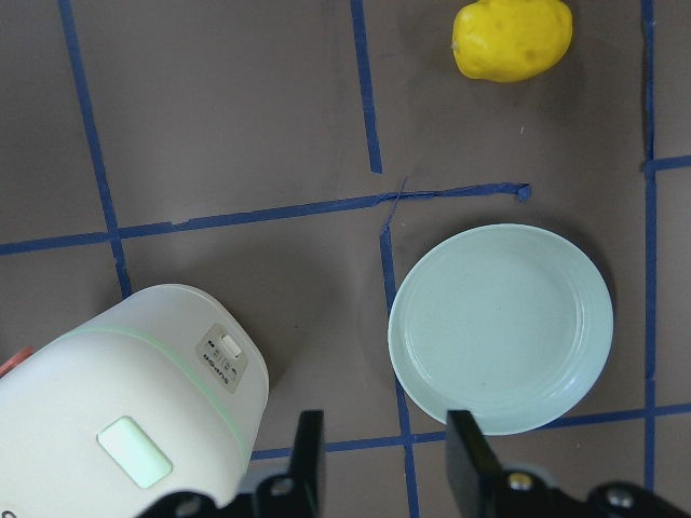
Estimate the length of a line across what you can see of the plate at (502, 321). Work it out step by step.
True size ≈ 19.4 cm
Edges: (395, 299), (606, 356)
Size in pixels = sqrt((606 - 395)^2 + (356 - 299)^2) = 219 px
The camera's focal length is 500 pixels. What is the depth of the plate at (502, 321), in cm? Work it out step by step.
Depth = focal length * true size / size in pixels = 500 * 19.4 / 219 = 44.3 cm
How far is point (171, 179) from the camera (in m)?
0.439
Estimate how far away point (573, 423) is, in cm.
48.1
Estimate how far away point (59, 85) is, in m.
0.424
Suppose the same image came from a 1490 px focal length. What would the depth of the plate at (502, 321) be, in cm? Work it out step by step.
Depth = focal length * true size / size in pixels = 1490 * 19.4 / 219 = 132.0 cm
